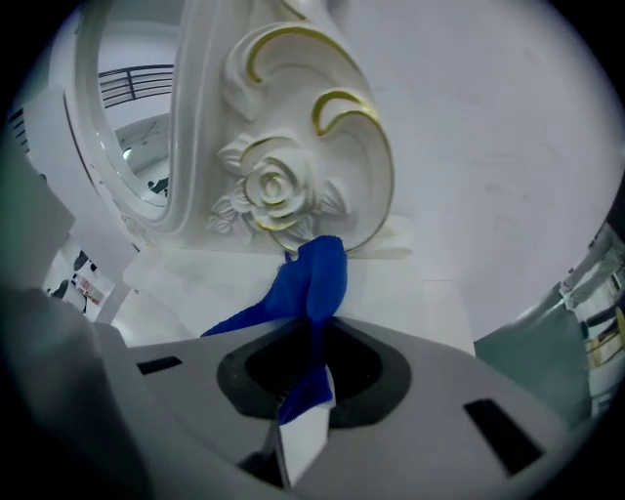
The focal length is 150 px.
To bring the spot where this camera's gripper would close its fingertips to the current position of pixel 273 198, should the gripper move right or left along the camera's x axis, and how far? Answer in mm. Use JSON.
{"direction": "left", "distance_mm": 23}

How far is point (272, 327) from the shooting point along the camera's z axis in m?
0.083

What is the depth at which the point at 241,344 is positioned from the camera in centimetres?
6.3

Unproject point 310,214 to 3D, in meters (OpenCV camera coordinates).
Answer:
(-0.005, -0.029, 0.127)

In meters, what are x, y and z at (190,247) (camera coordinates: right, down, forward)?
(-0.245, 0.001, 0.240)

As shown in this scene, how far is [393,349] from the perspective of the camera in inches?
2.36

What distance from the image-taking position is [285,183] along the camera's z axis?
0.316ft

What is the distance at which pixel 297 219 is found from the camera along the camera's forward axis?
0.406ft

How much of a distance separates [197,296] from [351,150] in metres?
0.245

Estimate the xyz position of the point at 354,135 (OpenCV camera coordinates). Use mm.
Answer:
(24, -71, 79)

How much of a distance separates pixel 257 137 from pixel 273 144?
0.015 m

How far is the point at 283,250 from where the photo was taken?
180 millimetres

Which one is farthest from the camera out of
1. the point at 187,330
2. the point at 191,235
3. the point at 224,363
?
the point at 191,235

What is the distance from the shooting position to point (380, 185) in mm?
95

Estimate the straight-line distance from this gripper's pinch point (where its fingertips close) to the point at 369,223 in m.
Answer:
0.091

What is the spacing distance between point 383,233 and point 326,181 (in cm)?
6.8

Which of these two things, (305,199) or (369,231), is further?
(369,231)

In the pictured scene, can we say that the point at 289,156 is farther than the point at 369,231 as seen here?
No

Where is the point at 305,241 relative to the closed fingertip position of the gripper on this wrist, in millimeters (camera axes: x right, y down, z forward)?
(-4, -59, 50)

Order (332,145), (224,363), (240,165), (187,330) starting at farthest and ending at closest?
(187,330) > (240,165) > (332,145) > (224,363)

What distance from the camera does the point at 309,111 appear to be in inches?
3.02

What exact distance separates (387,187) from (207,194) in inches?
7.02

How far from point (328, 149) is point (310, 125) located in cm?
2.1

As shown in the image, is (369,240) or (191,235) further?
(191,235)

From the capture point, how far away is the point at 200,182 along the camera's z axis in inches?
5.01

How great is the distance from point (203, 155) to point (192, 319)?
187 millimetres

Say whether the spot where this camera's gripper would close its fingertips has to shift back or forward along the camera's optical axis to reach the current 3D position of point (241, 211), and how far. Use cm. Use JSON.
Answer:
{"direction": "forward", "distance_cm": 3.8}
